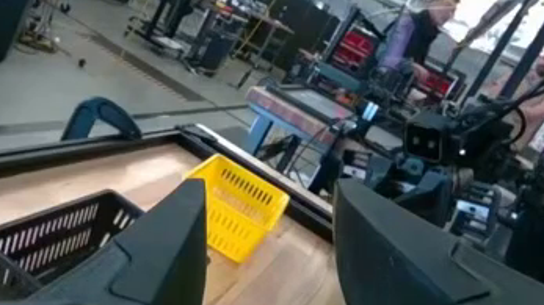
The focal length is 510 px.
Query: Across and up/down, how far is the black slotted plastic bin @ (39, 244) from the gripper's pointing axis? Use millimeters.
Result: left: 151 mm, then down: 162 mm
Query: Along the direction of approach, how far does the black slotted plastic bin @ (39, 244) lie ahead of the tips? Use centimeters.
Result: 22.3 cm
